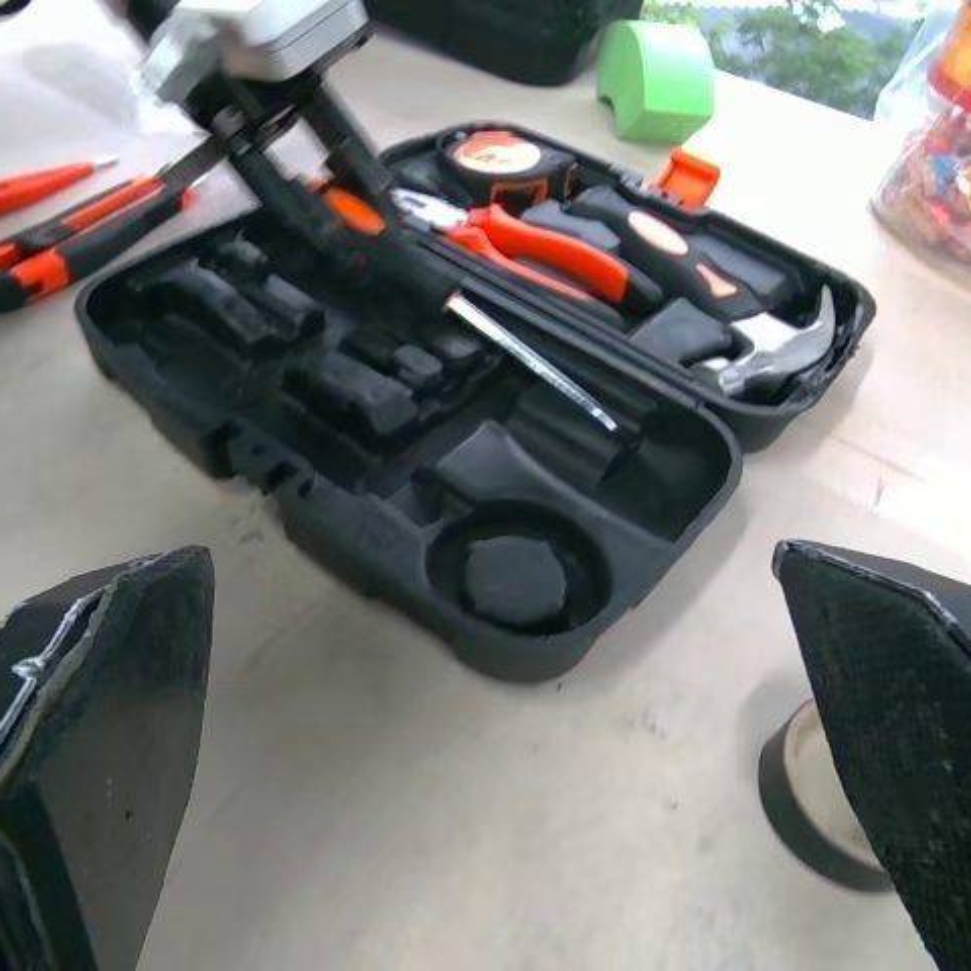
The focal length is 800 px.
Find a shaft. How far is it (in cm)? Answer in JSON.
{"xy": [535, 365], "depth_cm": 32.5}
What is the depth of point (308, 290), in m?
0.35
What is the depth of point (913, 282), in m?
0.43
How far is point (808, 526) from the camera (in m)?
0.30
